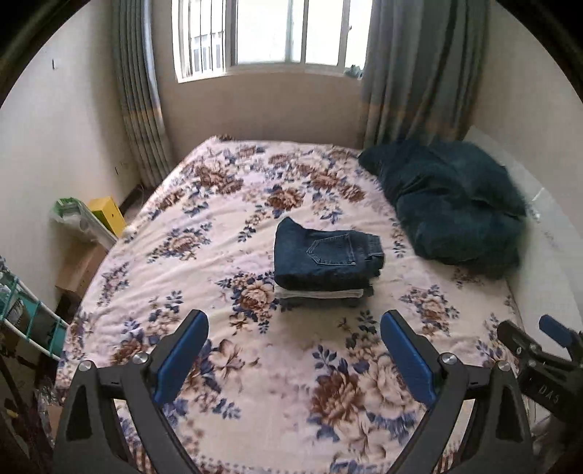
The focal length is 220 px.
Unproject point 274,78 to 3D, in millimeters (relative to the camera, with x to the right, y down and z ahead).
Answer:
(-119, -1127, 1176)

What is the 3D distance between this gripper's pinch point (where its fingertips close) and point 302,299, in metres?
0.48

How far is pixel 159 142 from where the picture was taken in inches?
56.57

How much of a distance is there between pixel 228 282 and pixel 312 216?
0.40 m

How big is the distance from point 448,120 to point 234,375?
1743 millimetres

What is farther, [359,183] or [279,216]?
[359,183]

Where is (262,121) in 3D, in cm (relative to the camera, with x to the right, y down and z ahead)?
(-21.3, -90.9, 142.1)

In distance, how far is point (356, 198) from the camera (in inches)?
36.20

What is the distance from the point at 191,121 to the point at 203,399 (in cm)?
180.4

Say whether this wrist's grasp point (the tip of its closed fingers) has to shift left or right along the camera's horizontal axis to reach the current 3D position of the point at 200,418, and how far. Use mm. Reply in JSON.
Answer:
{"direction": "left", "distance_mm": 208}

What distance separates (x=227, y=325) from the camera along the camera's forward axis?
1.756 ft

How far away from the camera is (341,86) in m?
1.17

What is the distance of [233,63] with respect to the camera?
45.52 inches

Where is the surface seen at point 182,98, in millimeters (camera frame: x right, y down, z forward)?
(-849, -1147, 1287)

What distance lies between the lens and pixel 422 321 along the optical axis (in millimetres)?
558

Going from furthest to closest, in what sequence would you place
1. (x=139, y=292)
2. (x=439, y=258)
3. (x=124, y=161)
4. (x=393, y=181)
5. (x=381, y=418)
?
(x=124, y=161) → (x=393, y=181) → (x=439, y=258) → (x=139, y=292) → (x=381, y=418)

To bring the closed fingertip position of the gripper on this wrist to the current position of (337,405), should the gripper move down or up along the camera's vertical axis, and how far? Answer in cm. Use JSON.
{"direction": "down", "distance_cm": 32.8}

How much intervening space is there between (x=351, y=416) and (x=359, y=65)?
5.722 feet

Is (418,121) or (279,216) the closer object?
(279,216)

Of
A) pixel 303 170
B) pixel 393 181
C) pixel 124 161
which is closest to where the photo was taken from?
pixel 393 181

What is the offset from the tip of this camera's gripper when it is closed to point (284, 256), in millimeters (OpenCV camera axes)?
(-18, -13, 396)

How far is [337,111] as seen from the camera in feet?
4.27

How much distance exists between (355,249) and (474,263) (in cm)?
55.0

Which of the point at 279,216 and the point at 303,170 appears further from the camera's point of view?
the point at 303,170

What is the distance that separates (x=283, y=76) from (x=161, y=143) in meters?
1.08

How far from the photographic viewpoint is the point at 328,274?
0.50 meters

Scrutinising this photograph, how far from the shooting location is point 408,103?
1.06m
